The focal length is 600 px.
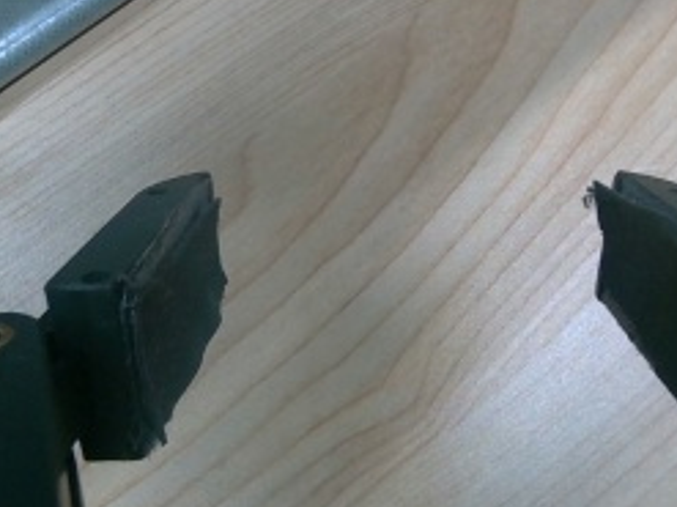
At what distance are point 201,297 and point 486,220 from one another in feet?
0.256

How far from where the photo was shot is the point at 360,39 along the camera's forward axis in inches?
5.93

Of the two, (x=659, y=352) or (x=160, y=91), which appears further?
(x=160, y=91)

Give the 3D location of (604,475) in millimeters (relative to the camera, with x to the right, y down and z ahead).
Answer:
(64, 53, 141)

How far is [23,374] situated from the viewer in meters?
0.067

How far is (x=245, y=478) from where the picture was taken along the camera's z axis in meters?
0.140

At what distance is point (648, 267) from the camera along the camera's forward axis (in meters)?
0.091

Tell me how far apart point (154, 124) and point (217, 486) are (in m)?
0.087

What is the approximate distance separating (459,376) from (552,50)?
88 millimetres

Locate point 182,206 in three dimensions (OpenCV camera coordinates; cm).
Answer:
(-2.4, -0.7, 9.4)

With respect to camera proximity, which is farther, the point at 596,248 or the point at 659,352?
the point at 596,248

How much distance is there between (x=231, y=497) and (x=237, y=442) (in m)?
0.012

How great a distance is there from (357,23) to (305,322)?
0.077 metres

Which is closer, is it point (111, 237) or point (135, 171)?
point (111, 237)

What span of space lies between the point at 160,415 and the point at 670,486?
12.4 centimetres

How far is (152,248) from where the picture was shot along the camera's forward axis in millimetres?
82

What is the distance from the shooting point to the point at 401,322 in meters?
0.144

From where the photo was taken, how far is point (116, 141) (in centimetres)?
14.7

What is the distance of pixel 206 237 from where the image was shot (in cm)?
10.0

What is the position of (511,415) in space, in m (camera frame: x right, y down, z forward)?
(0.042, 0.039, 0.142)

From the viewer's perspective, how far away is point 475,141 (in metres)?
0.149
